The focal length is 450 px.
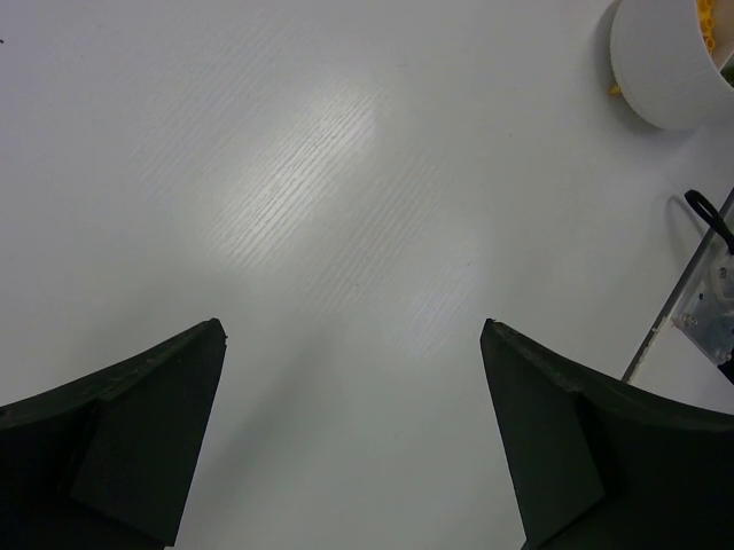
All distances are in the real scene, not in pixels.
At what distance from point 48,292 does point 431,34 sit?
335 mm

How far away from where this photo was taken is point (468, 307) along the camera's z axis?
1.227 ft

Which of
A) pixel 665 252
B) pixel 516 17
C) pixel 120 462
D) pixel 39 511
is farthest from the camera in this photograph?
pixel 665 252

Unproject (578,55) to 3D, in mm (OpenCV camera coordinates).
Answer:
(191, -202, 409)

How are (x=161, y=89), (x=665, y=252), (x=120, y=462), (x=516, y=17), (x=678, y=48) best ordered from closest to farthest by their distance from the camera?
(x=120, y=462) < (x=161, y=89) < (x=678, y=48) < (x=516, y=17) < (x=665, y=252)

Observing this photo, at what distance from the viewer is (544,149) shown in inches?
15.65

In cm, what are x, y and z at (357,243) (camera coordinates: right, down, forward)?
(-1.1, -2.4, 34.3)

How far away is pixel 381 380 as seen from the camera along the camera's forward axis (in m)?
0.350

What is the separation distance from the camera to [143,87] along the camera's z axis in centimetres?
29.5

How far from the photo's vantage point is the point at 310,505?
1.091 ft

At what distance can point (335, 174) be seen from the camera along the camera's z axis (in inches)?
13.27

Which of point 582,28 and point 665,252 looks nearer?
point 582,28

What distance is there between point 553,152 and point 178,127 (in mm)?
310

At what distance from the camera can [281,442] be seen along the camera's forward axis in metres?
0.325

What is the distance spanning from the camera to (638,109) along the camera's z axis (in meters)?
0.407

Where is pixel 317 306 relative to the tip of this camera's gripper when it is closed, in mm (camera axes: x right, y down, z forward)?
(-33, 4, 184)

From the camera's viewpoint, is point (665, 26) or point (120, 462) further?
point (665, 26)

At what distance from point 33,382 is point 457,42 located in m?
0.393

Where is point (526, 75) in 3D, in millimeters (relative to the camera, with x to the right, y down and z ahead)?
(137, -176, 392)

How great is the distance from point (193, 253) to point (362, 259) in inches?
4.78

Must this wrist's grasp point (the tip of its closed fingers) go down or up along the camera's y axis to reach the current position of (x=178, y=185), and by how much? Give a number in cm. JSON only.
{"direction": "up", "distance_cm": 8.0}

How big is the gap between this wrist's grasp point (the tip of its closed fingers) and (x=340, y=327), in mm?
191

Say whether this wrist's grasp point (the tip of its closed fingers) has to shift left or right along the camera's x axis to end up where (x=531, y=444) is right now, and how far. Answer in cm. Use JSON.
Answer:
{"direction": "right", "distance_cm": 4.4}

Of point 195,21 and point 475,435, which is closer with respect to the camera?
point 195,21

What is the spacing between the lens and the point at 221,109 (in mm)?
311

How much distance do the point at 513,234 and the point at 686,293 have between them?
0.213m

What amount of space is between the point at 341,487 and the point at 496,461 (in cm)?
13.7
